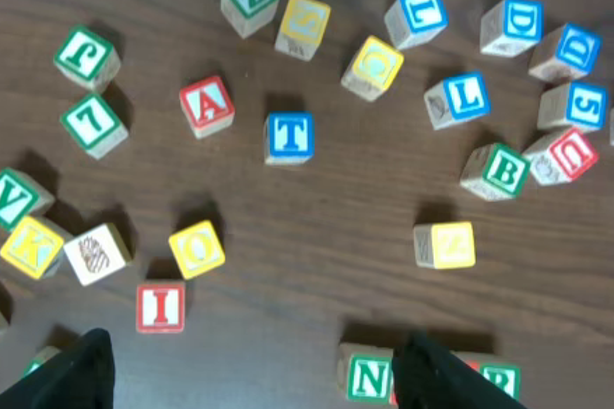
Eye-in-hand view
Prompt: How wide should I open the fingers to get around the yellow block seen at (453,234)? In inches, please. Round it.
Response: 1 inch

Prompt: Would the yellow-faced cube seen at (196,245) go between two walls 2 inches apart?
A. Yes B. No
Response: A. Yes

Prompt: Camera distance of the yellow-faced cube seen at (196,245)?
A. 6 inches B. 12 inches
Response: B. 12 inches

